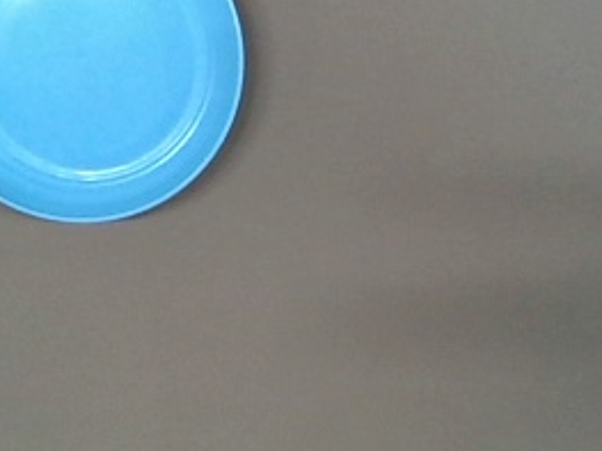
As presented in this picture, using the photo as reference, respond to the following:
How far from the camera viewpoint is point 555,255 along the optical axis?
0.593m

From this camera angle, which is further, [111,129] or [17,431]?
[17,431]

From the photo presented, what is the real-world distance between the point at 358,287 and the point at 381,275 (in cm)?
1.7

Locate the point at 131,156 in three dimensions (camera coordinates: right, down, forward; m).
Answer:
(-0.106, -0.043, 0.548)

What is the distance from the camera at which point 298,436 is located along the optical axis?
24.26 inches

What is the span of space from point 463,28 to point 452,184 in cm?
9.9

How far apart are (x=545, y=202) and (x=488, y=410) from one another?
0.150 m

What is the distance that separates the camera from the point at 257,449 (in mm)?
617

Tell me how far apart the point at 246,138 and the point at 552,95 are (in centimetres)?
19.6

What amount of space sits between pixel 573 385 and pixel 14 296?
38.1cm

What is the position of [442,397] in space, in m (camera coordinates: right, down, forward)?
(0.096, 0.116, 0.615)

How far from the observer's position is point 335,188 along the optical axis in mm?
571

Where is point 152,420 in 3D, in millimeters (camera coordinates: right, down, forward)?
(-102, 132, 606)

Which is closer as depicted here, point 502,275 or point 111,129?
point 111,129

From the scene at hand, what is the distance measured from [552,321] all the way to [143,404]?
0.281 m

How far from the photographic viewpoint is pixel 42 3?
1.713ft

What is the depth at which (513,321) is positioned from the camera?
0.604m

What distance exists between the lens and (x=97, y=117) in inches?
21.31

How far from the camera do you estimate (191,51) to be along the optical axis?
0.533 metres

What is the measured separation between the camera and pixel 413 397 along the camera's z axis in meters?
0.614

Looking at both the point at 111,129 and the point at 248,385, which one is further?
the point at 248,385
